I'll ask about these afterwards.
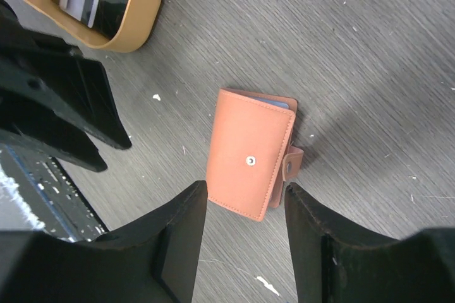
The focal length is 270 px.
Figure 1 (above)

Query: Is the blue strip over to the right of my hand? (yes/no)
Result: No
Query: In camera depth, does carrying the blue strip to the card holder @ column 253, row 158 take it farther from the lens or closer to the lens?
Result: Closer
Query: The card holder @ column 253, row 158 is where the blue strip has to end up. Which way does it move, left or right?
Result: Right
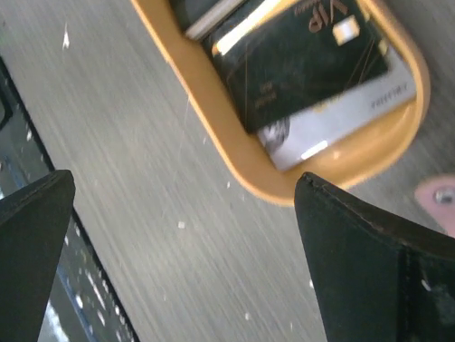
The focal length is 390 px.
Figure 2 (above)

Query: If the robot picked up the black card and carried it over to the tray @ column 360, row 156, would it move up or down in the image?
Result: Down
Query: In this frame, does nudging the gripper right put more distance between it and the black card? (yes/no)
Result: No
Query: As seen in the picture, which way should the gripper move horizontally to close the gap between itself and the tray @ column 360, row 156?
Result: Right
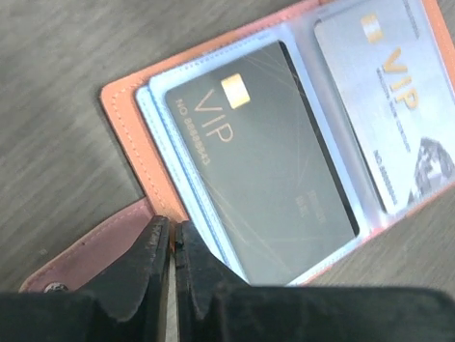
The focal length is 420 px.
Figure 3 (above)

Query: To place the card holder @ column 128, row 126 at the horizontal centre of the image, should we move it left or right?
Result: Right
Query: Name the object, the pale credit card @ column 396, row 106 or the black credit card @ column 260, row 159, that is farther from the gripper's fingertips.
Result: The pale credit card
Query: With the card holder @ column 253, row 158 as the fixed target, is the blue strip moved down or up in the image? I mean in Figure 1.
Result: Up
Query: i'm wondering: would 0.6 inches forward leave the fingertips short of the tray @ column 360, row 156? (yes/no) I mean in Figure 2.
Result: Yes
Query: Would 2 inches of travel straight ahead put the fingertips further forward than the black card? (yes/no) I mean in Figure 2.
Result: No
